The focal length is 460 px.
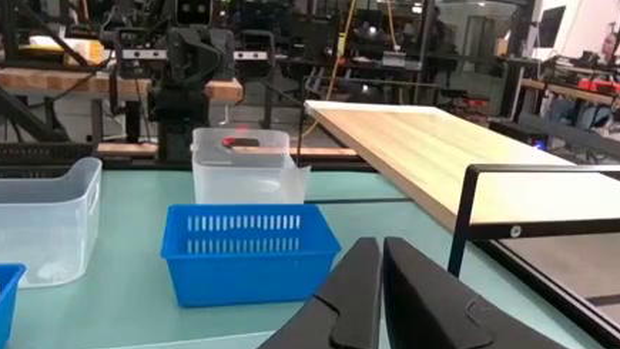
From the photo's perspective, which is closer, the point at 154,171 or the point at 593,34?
the point at 154,171

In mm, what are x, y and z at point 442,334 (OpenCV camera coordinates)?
(18, 22, 62)

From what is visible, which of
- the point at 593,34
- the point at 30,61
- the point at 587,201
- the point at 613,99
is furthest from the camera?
the point at 593,34

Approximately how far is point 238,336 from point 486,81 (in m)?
4.820

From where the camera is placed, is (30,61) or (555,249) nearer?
(30,61)

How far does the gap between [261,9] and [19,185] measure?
4.125 metres

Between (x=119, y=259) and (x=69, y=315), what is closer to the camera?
(x=69, y=315)

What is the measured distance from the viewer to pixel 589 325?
1.338 ft

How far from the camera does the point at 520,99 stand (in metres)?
3.513

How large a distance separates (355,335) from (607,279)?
8.980 ft

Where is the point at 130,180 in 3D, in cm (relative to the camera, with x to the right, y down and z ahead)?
(-26.3, 0.9, 70.8)

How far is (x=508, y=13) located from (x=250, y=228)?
15.716ft

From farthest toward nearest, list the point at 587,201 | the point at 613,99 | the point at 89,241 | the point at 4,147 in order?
the point at 613,99 → the point at 4,147 → the point at 89,241 → the point at 587,201

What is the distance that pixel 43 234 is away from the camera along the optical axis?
41.6 cm

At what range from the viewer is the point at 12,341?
0.359 metres

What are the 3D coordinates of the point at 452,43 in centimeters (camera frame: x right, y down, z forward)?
(146.1, -133.8, 466.3)

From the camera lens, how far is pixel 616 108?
2572mm

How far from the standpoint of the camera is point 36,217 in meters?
0.408

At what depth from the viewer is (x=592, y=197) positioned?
0.297 m

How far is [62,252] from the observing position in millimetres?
428

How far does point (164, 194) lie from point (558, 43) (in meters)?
3.588

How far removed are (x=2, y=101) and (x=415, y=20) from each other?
14.366 feet

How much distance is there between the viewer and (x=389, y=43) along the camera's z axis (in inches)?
178.62
